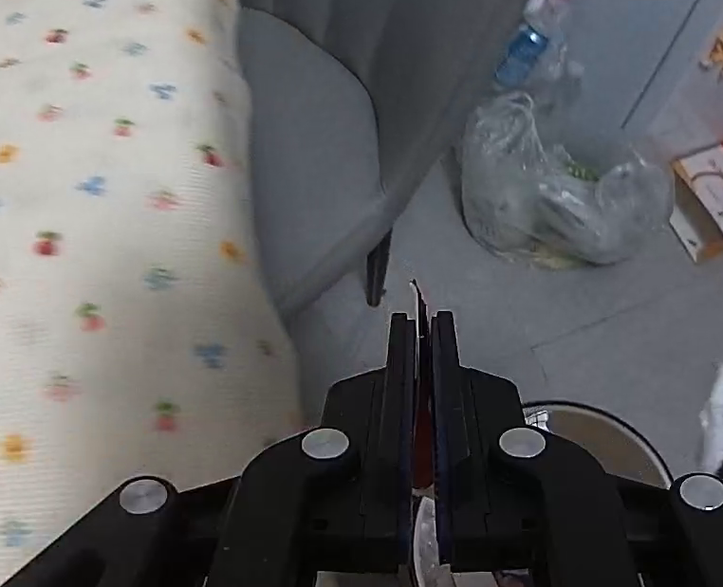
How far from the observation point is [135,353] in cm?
13.2

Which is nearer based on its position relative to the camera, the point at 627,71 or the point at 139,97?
the point at 139,97

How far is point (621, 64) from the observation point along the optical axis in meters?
0.922

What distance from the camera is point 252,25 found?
61.4 cm

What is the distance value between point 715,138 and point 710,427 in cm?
114.1

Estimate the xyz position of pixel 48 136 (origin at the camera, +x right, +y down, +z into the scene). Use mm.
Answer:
(-97, -43, 155)

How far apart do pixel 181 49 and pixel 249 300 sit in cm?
9.3

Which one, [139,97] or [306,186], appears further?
[306,186]

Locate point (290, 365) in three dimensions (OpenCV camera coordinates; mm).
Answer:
(-21, 21, 170)

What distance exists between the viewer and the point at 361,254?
20.89 inches

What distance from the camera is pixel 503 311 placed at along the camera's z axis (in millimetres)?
988

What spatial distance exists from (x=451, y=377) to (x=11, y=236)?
0.402 feet

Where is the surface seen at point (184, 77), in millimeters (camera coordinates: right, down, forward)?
(-59, -68, 175)

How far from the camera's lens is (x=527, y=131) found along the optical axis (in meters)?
0.868

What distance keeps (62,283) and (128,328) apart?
0.023 m

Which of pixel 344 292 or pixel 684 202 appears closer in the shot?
pixel 344 292

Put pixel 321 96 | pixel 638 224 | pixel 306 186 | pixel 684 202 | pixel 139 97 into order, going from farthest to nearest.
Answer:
pixel 684 202
pixel 638 224
pixel 321 96
pixel 306 186
pixel 139 97

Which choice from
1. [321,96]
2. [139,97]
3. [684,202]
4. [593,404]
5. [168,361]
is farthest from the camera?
[684,202]

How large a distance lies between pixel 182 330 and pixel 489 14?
0.340 m

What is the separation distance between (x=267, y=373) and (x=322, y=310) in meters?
0.801

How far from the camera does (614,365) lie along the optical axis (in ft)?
3.150

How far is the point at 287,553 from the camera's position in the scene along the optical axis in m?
0.059

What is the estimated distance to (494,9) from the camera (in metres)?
0.368
